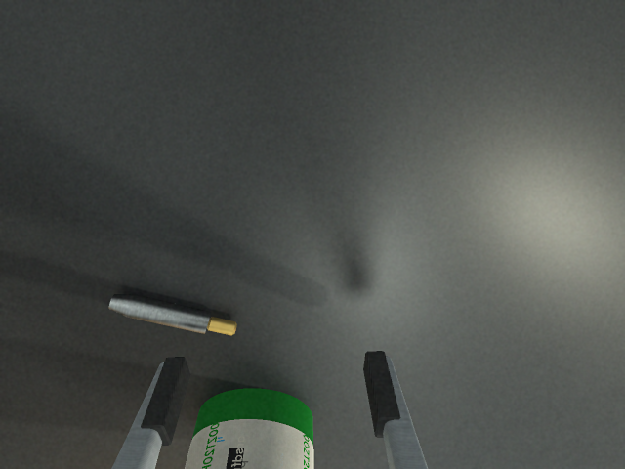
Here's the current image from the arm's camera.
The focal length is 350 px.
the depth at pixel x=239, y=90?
9.1 cm
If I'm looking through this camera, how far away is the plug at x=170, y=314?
13.0 cm
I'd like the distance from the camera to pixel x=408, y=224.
11.6 cm
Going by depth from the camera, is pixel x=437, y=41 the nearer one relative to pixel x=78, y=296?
yes
